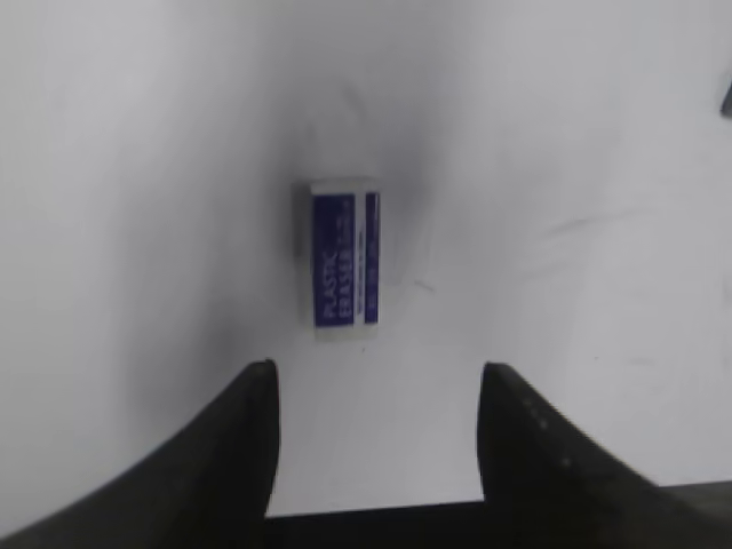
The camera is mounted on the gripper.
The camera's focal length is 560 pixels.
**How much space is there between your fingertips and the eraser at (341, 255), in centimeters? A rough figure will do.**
5 cm

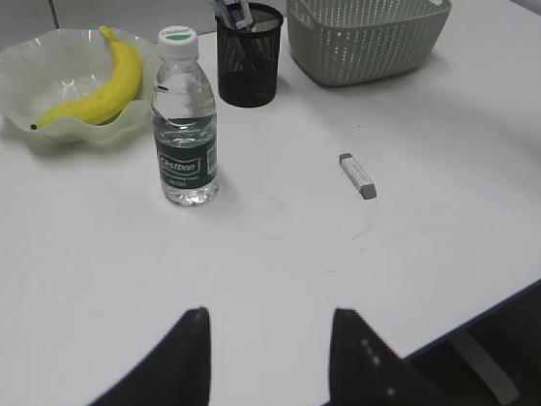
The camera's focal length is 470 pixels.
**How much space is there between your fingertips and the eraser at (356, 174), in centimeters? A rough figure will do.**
42 cm

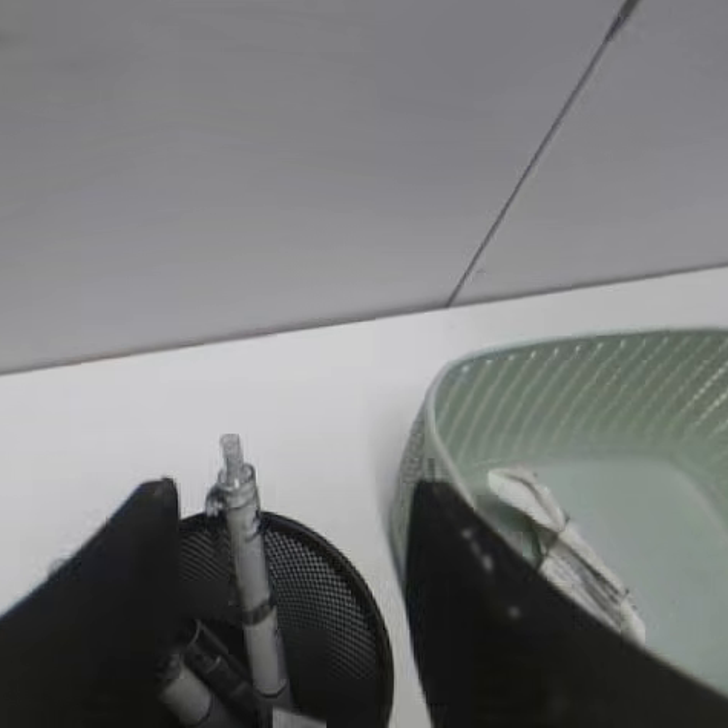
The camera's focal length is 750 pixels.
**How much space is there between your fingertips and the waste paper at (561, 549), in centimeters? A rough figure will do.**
24 cm

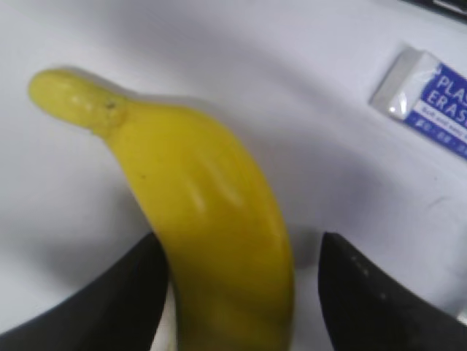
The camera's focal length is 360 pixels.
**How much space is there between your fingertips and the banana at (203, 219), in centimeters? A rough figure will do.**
3 cm

